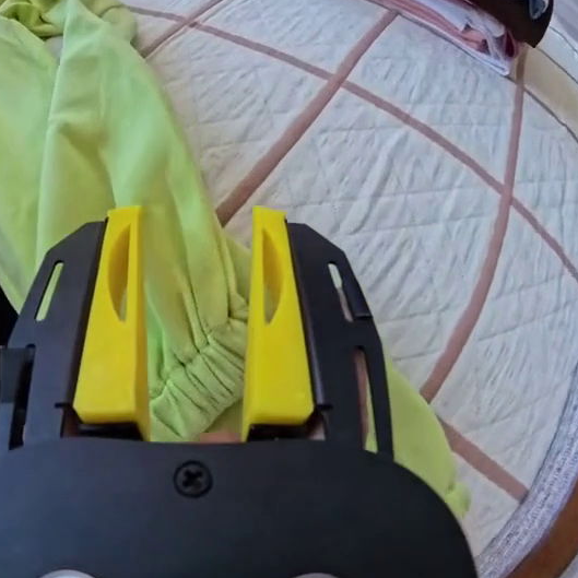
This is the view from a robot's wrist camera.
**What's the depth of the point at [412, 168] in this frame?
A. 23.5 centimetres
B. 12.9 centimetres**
A. 23.5 centimetres

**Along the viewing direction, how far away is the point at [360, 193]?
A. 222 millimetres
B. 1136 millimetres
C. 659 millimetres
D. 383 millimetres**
A. 222 millimetres

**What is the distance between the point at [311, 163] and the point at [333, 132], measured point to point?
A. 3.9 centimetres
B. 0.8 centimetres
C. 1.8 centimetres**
A. 3.9 centimetres

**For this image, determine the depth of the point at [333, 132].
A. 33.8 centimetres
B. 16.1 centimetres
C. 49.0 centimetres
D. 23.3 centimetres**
D. 23.3 centimetres

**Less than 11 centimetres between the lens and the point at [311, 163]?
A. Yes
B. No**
B. No

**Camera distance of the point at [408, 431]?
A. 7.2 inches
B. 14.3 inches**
A. 7.2 inches

